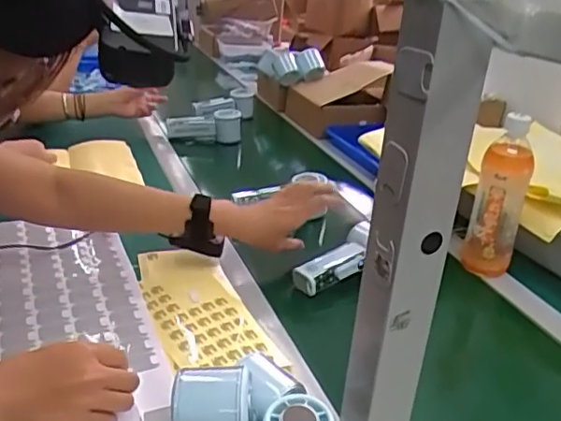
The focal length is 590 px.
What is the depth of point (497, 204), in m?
0.740
